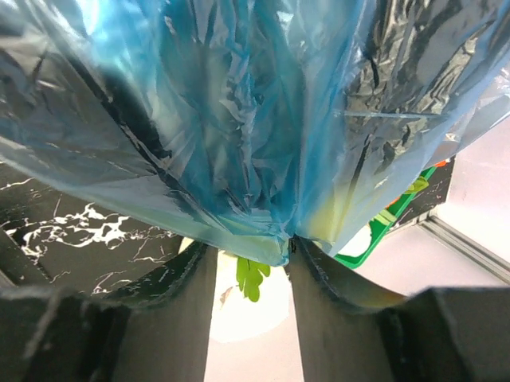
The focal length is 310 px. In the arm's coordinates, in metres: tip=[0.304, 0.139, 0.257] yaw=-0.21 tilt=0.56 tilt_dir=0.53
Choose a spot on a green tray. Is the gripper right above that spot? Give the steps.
Green tray: pixel (379, 230)
Going straight down, the gripper lands at: (254, 234)
Gap right in the image ~ 0.306 m
Gap up in the image ~ -0.213 m
Image right, in the arm's axes = (cos(yaw), sin(yaw)) = (cos(-0.21), sin(-0.21)) = (0.978, -0.208)
Image up, in the arm's axes = (-sin(yaw), cos(yaw)) = (0.208, 0.978)
Move = gap right * image right + gap up * image up = 0.306 * (0.978, -0.208) + (-0.213) * (0.208, 0.978) = (0.255, -0.272) m
Target = tip + move = (0.304, 0.139) + (0.255, -0.272) = (0.559, -0.133) m
Length of the move = sqrt(0.255**2 + (-0.272)**2) = 0.373 m
Lined up (within 0.02 m)? 0.373 >= 0.02, so no
